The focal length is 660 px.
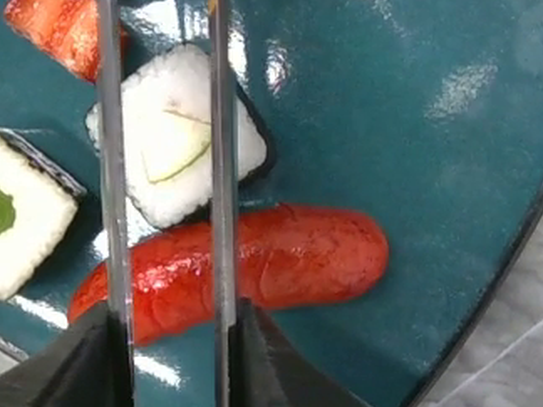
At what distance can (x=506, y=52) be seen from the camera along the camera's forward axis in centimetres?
18.3

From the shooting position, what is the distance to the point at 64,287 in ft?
0.658

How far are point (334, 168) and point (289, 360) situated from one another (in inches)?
3.84

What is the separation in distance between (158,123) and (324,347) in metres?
0.081

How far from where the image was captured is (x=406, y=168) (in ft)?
0.633

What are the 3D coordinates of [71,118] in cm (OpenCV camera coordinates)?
(-6.2, -2.6, 19.9)

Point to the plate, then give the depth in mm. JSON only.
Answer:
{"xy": [458, 87], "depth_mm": 188}

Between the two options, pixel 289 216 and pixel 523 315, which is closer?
pixel 289 216

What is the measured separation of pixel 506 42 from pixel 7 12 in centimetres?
13.7

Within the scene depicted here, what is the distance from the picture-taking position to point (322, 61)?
7.61 inches

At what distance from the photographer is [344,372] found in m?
0.195

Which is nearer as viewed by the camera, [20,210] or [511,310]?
[20,210]

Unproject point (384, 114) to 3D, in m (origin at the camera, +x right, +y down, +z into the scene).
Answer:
(0.031, -0.025, 0.193)

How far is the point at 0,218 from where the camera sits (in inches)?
7.15

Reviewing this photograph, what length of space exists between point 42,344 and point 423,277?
0.387ft

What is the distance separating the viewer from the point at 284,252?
175mm

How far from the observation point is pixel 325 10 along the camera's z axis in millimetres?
191
